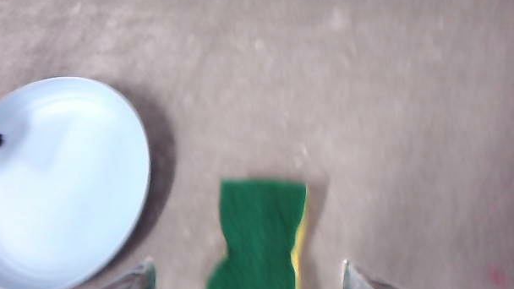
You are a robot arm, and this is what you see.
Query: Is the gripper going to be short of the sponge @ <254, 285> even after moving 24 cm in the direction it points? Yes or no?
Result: no
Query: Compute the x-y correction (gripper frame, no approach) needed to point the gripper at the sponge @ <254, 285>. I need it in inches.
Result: right: 0.1 in / down: 3.0 in
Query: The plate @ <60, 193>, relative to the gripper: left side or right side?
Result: left
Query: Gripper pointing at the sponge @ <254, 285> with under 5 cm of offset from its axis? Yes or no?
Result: no
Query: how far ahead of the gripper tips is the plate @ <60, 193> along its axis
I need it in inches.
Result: 9.1 in
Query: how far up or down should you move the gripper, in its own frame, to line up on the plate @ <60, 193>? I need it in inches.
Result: down: 2.3 in
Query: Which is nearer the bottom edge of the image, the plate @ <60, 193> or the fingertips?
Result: the fingertips
